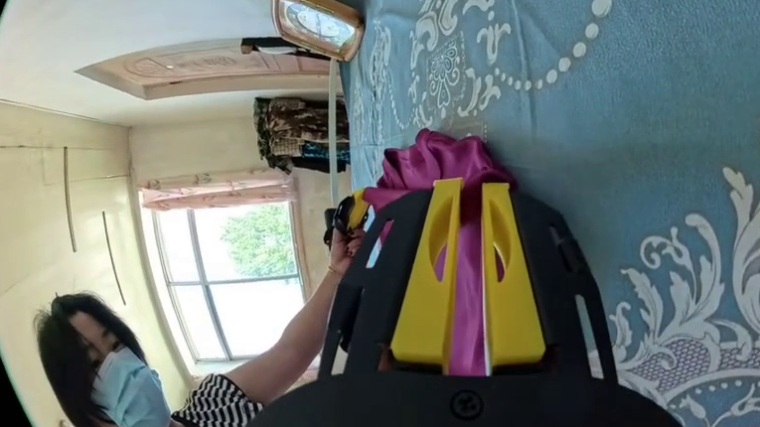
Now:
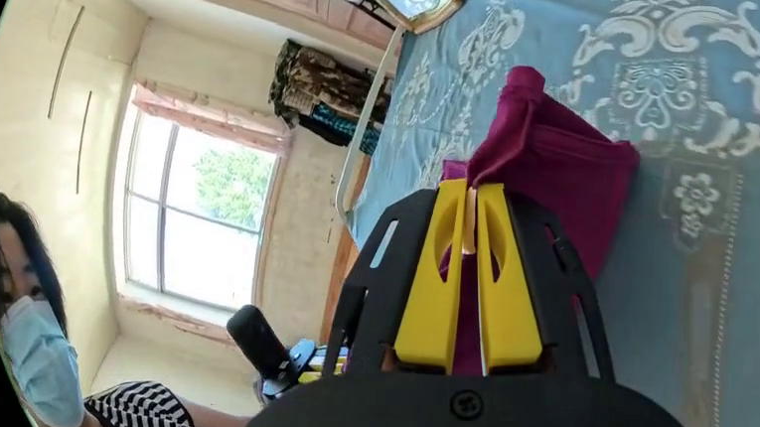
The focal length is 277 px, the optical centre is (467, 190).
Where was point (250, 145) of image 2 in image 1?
[262, 201]
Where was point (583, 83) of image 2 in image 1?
[416, 83]
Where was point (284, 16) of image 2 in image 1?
[243, 81]
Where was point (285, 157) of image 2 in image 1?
[296, 200]
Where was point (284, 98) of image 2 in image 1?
[273, 150]
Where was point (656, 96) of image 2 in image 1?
[443, 80]
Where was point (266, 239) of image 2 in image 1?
[306, 278]
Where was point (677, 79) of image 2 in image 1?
[450, 60]
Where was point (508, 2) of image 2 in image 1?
[381, 21]
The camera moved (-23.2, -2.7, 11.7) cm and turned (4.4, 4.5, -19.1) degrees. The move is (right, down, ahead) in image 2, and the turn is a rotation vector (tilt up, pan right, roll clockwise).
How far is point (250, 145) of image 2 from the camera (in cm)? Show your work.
In image 1: (262, 201)
Lens distortion: too large to triangulate
Depth ≈ 261.4 cm
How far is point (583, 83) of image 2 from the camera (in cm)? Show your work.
In image 1: (416, 83)
Lens distortion: too large to triangulate
Depth ≈ 36.0 cm
